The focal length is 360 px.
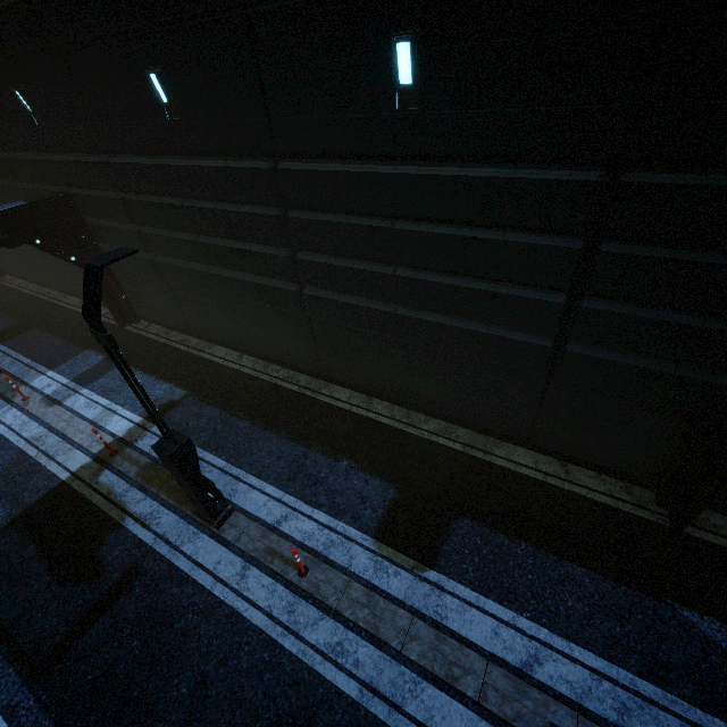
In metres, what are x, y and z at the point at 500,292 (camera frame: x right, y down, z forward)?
(2.48, -1.28, 6.57)

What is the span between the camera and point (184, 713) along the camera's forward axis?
5.49m

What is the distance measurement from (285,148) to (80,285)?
14460 millimetres

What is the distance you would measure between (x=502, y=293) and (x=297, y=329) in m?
5.93

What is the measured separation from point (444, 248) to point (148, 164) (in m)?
7.90

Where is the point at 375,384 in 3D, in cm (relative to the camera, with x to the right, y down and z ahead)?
(33, 59, 1020)

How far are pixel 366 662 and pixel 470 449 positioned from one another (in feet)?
15.5

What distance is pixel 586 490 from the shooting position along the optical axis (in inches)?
303

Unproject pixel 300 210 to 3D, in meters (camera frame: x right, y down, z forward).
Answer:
(-1.37, -3.31, 7.88)

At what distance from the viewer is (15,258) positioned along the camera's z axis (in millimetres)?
18344

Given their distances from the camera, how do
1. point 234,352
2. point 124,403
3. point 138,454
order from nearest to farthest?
point 138,454 < point 124,403 < point 234,352

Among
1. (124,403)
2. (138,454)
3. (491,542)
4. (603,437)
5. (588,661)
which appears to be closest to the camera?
(588,661)

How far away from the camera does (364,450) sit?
352 inches

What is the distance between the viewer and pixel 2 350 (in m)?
13.9

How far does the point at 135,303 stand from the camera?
1466cm

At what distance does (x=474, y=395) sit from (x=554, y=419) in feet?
5.76

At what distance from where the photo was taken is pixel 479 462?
8.41 metres

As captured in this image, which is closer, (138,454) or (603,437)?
(603,437)

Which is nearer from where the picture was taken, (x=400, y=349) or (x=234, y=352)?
(x=400, y=349)

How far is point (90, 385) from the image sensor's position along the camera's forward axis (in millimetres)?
11820

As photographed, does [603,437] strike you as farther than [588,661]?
Yes

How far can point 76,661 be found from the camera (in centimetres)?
611

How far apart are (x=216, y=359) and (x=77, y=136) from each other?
725 cm
